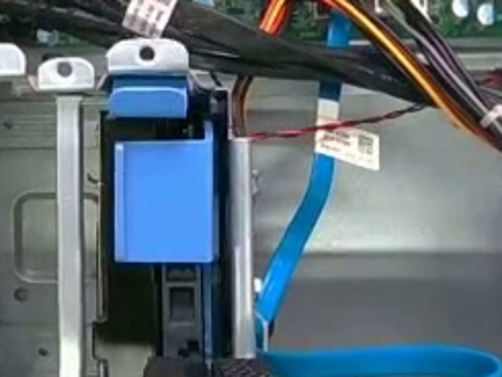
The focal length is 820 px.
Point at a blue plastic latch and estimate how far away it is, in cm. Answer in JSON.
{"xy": [164, 218], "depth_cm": 17.4}
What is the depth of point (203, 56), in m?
0.254
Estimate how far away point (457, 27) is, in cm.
31.0
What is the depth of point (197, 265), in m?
0.179
